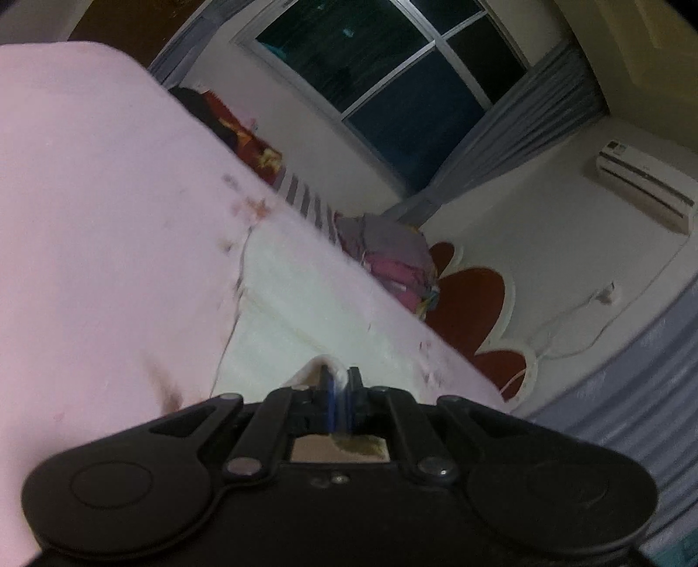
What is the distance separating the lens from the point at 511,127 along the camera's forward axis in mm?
1793

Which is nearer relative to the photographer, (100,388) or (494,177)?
(100,388)

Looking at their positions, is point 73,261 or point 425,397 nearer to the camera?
point 73,261

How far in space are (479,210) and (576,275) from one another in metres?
1.010

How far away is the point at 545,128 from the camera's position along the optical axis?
178.7cm

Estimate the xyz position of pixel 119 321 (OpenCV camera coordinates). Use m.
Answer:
(-0.181, 0.020, 0.218)

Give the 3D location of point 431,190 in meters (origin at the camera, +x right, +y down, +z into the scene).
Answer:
(0.597, -0.722, 2.065)

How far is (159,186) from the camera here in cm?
35.2

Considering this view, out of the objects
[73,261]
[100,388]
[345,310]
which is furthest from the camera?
[345,310]

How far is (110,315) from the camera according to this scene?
21.4cm

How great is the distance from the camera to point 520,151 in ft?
6.253

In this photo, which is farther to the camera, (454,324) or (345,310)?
(454,324)

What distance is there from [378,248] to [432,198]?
0.679 metres

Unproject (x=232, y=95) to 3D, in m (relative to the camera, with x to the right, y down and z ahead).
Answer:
(-0.665, -1.217, 1.612)

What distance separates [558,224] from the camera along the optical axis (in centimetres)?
163.8

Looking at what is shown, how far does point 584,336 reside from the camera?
1.204 meters

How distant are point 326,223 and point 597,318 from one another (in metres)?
1.531

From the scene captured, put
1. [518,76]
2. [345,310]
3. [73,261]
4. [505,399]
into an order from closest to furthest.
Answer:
1. [73,261]
2. [345,310]
3. [505,399]
4. [518,76]

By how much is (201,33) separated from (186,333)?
190.2 centimetres

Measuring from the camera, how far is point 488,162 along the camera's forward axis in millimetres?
1943

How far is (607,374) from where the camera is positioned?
0.967 meters

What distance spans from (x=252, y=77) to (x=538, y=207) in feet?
6.575

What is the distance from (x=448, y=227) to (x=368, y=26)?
1.541m
